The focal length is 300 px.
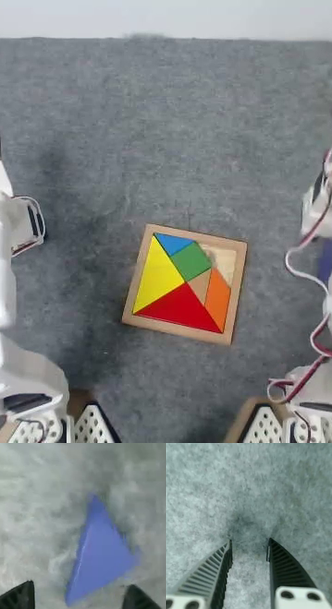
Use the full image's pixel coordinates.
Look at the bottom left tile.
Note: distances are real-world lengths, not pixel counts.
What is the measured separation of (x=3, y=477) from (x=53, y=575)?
6.2 centimetres

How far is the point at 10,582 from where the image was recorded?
0.567 feet

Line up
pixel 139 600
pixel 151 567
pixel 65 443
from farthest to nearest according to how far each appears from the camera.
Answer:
pixel 151 567
pixel 65 443
pixel 139 600

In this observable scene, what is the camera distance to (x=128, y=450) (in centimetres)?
15.7

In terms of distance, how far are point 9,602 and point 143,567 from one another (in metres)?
0.090

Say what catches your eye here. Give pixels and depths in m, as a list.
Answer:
- loose blue triangle (102,551): 0.165 m

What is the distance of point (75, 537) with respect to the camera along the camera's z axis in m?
0.167

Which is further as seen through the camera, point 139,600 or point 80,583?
point 80,583

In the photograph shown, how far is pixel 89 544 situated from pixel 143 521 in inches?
1.26

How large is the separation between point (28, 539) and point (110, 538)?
1.80 inches

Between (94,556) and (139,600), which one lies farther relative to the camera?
(94,556)

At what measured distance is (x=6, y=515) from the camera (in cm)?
16.2

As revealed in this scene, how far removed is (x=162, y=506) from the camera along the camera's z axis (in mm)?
165

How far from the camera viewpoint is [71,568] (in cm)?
17.2

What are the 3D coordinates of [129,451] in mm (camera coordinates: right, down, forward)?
(23, -37, 157)

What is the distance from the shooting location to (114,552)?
0.544 feet

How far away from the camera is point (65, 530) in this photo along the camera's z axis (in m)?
0.166

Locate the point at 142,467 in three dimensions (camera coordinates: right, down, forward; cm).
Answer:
(3.0, -3.0, 15.9)
